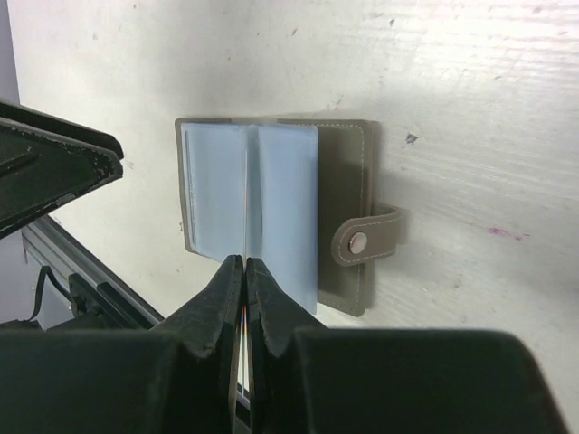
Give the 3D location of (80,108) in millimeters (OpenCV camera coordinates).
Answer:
(-219, -113, 389)

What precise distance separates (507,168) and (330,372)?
16.0cm

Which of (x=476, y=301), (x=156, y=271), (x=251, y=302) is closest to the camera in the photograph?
(x=251, y=302)

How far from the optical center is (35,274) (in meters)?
0.63

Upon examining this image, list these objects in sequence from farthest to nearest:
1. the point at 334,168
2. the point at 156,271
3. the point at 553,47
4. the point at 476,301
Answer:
the point at 156,271
the point at 334,168
the point at 476,301
the point at 553,47

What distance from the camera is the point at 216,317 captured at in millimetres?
85

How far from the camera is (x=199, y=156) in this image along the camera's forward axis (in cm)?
27.1

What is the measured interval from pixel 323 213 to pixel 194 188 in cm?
10.9

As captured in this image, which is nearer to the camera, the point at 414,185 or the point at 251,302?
the point at 251,302

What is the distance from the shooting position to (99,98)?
14.02 inches

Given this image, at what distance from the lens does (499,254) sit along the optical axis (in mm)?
174

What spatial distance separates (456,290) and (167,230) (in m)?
0.23

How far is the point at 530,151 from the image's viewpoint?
15.8cm

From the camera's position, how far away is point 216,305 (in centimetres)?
9.2

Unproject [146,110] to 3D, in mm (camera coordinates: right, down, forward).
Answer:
(-119, -88, 314)

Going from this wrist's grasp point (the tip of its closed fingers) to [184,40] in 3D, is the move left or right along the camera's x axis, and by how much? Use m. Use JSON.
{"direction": "left", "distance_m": 0.056}

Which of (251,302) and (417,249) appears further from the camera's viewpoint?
(417,249)

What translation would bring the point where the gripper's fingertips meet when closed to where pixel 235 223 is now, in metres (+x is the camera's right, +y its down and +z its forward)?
(-0.019, -0.013, 0.112)

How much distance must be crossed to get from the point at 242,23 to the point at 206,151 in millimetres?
84

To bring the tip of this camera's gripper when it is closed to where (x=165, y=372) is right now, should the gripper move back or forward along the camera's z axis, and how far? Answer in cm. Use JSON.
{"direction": "back", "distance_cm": 11.7}

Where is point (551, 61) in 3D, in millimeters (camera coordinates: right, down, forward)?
(93, -55, 148)

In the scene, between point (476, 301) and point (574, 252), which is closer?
point (574, 252)

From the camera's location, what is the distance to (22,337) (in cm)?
3.1

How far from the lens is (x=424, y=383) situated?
3.2 centimetres

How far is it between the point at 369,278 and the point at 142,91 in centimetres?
23.3

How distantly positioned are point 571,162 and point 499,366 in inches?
5.84

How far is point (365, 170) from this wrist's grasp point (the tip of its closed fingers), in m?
0.09
